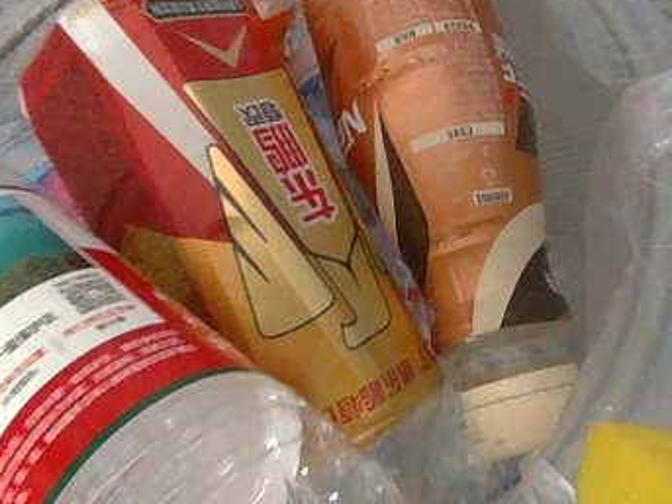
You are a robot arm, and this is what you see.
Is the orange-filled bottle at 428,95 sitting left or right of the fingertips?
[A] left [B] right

[B] right

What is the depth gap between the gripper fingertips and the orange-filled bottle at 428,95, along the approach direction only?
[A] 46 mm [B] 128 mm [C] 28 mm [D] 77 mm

[B] 128 mm

